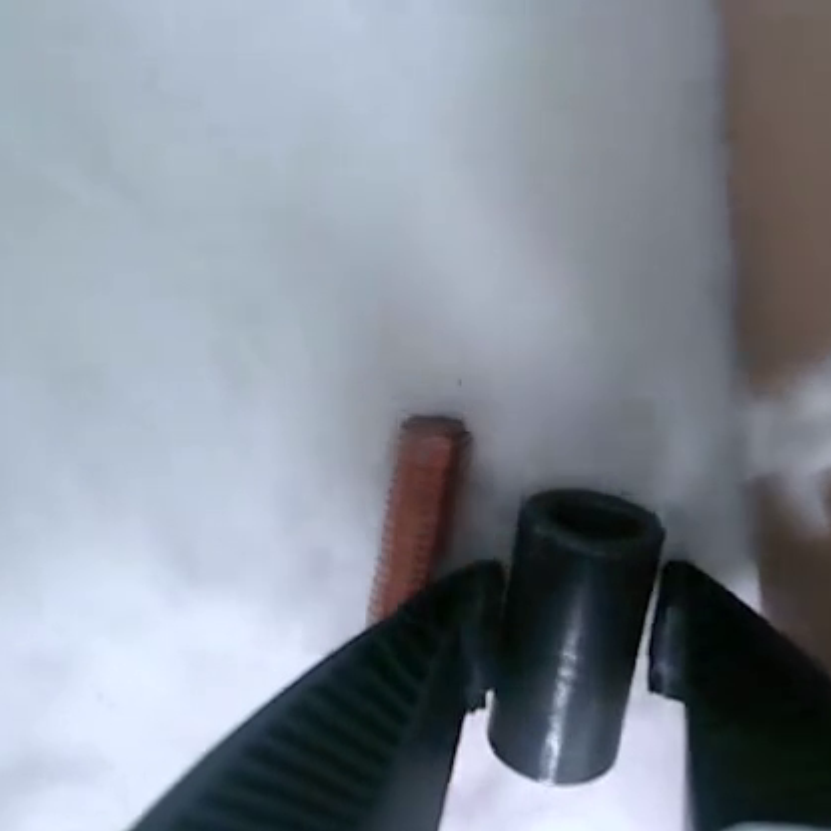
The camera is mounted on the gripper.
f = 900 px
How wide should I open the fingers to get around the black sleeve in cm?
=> 1.8 centimeters
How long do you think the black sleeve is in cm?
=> 4.0 centimeters
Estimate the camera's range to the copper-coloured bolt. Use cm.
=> 11.5 centimeters
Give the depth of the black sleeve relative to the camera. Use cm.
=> 11.5 centimeters
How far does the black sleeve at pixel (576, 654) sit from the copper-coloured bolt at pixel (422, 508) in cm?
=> 2.7 centimeters
